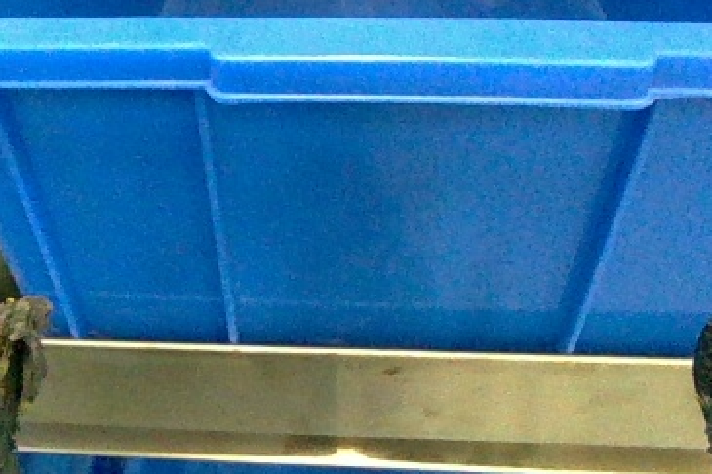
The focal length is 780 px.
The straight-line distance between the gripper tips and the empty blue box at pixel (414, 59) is 11.9 cm.
